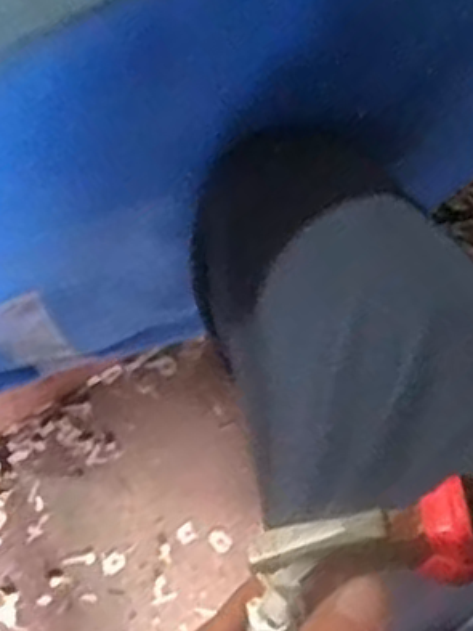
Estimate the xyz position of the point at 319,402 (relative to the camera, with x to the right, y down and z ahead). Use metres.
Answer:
(0.041, 0.042, 0.494)

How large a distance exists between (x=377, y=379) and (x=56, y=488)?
1.918 ft

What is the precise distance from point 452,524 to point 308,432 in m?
0.196

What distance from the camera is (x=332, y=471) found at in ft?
1.528

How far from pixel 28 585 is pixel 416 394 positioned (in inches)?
23.82

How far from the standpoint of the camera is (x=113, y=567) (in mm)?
969

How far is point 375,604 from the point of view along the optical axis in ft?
0.986

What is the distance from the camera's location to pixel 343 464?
0.466m

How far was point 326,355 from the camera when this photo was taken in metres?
0.504

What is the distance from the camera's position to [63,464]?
998 millimetres

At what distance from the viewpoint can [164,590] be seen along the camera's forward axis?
94.6 cm

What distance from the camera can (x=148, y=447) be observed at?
3.297 feet

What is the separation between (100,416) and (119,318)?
0.293 m

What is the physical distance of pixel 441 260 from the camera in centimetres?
49.9

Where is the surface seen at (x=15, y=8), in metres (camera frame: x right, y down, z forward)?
(-0.090, -0.126, 0.414)

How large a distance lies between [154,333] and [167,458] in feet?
0.828

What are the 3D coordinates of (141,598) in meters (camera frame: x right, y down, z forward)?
(-0.085, 0.259, 0.956)

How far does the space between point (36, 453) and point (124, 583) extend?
152mm
